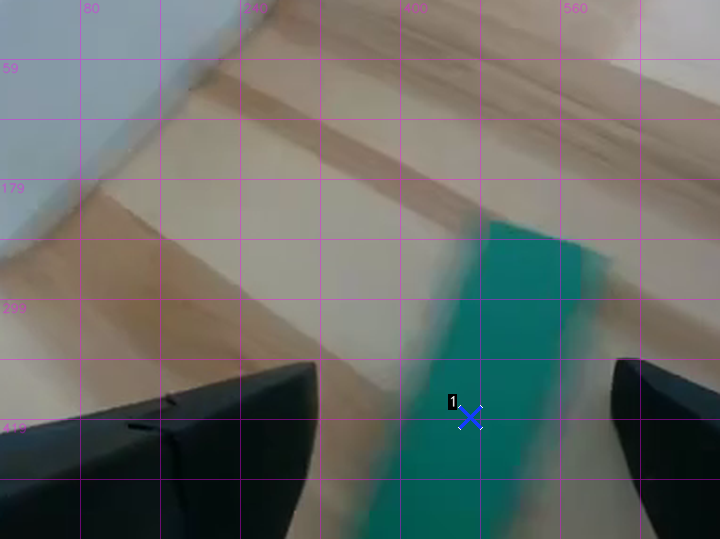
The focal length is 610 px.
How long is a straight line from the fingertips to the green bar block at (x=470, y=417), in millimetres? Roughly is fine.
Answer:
6 mm
